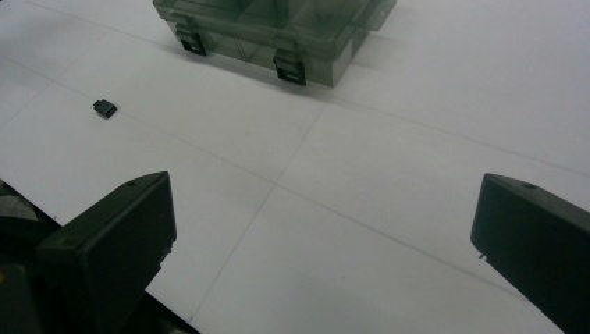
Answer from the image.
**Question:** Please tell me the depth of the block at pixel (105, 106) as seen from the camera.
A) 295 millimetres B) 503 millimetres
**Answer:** A

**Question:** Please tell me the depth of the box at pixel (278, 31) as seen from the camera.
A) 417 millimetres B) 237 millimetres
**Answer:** B

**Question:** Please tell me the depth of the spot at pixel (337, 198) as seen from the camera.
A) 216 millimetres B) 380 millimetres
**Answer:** A

